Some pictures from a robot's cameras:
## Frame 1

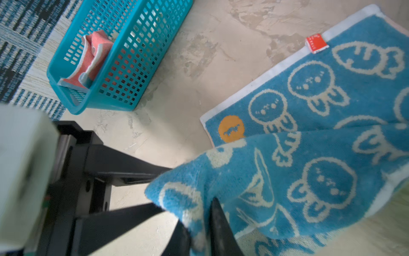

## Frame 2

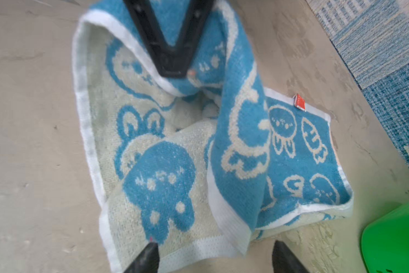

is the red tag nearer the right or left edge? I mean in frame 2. Right
